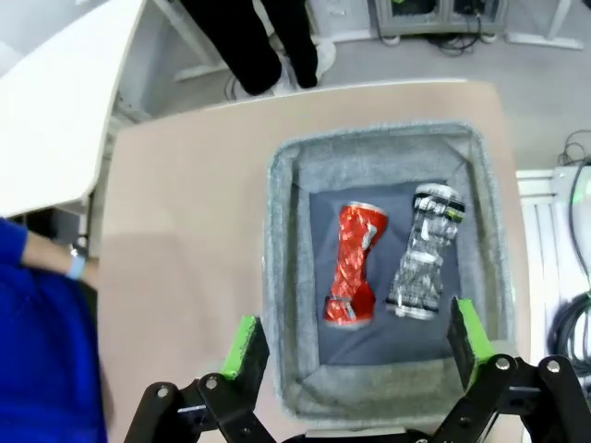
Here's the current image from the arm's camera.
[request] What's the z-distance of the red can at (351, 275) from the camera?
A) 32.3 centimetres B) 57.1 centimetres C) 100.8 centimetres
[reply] A) 32.3 centimetres
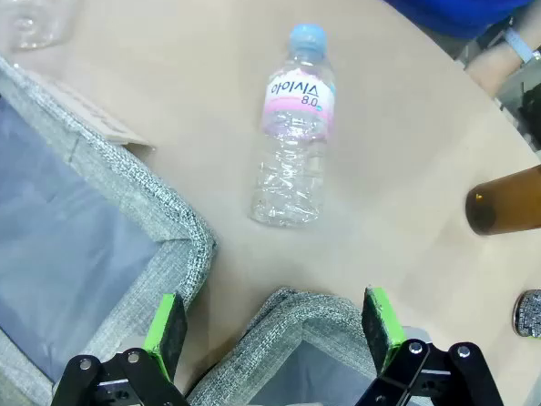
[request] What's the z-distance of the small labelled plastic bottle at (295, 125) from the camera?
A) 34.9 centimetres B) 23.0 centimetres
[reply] B) 23.0 centimetres
